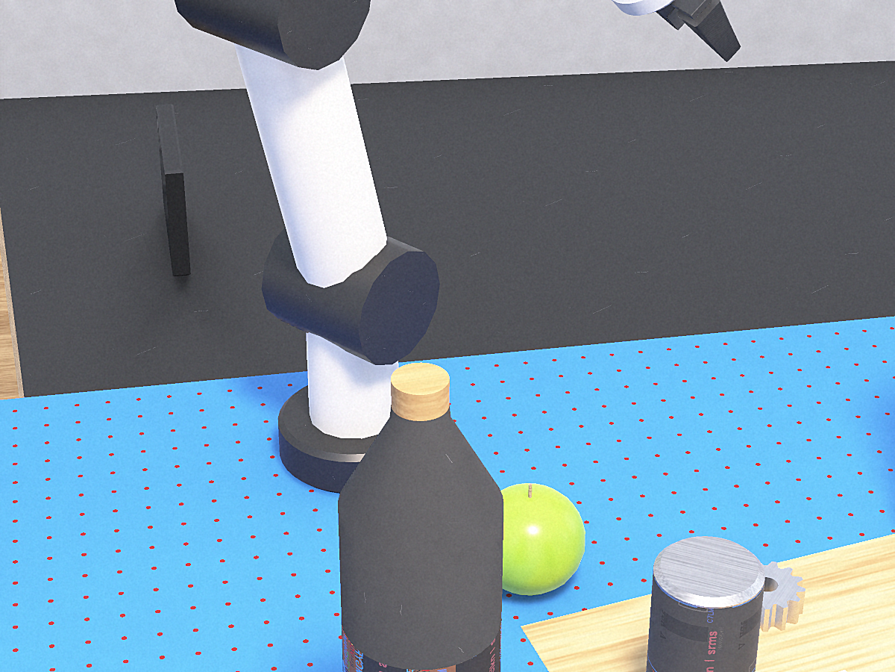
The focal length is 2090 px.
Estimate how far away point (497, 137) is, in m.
4.000
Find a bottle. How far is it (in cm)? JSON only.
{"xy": [421, 542], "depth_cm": 106.8}
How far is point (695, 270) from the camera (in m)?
3.575
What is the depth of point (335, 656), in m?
1.353
